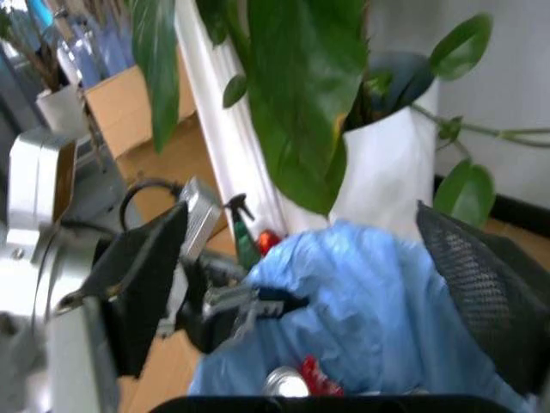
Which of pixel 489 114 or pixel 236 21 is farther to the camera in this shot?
pixel 489 114

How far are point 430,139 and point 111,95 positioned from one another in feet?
2.939

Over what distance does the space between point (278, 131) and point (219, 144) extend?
0.490 meters

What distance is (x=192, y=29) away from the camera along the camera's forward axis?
75.0 cm

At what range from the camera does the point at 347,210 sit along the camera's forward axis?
20.90 inches

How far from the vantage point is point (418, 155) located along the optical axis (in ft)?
1.664

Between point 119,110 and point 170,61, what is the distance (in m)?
0.597

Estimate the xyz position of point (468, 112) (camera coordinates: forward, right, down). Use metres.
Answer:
(0.755, 0.537, -0.200)

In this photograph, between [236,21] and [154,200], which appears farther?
[154,200]

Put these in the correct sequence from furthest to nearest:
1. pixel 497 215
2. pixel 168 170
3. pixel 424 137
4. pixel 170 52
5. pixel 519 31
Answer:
pixel 168 170
pixel 497 215
pixel 519 31
pixel 424 137
pixel 170 52

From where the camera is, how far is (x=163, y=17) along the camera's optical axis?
383 mm

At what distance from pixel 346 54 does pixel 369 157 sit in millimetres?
215

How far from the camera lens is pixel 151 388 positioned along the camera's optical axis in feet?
2.530

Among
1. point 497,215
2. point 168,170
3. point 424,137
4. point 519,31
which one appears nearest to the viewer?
point 424,137

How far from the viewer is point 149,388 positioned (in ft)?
2.537

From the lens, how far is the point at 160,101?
1.301ft

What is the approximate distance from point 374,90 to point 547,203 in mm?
570

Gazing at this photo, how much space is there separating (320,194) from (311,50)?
16.0 cm

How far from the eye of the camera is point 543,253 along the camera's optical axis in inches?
26.49

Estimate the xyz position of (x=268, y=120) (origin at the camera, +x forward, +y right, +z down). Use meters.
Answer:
(0.402, -0.007, -0.096)

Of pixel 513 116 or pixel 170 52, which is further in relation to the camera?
pixel 513 116

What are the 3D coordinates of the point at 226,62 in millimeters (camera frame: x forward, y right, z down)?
(772, -131, -307)

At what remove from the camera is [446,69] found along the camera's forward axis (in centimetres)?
37.6
